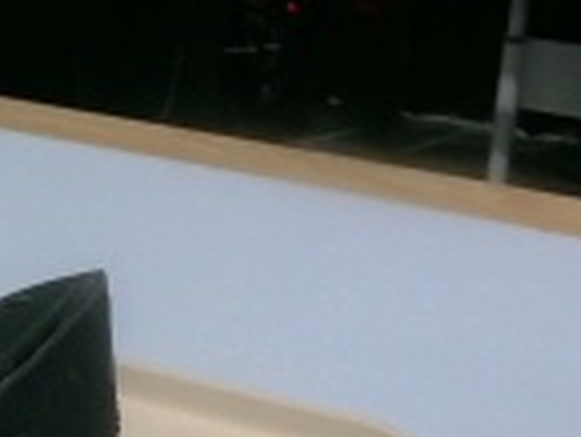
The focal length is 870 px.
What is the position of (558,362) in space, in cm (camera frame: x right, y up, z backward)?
(11.5, -6.2, -36.0)

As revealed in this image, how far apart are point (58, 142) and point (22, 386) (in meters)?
0.513

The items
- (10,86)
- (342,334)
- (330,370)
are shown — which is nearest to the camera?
(330,370)

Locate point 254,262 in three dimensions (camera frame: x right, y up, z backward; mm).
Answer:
(-17, -22, -433)

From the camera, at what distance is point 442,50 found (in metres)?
2.101

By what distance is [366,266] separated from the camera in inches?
17.00

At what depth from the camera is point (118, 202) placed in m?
0.493

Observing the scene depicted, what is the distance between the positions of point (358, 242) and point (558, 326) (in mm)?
117

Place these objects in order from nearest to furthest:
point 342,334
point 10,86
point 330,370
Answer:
point 330,370 < point 342,334 < point 10,86

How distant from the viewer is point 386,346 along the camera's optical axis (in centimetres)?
37.0

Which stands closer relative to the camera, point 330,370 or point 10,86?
point 330,370

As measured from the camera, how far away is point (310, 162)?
592mm

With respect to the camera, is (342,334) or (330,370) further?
(342,334)

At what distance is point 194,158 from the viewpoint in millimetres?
597

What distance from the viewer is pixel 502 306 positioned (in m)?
0.400

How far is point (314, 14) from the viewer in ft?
7.113

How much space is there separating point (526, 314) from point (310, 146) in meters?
1.751

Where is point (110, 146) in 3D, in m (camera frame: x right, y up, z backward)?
(-0.121, 0.048, -0.611)

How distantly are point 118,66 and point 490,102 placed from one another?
940 millimetres

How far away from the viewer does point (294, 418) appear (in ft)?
1.025

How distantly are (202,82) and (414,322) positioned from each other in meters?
1.354

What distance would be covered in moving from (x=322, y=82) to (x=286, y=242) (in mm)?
1805
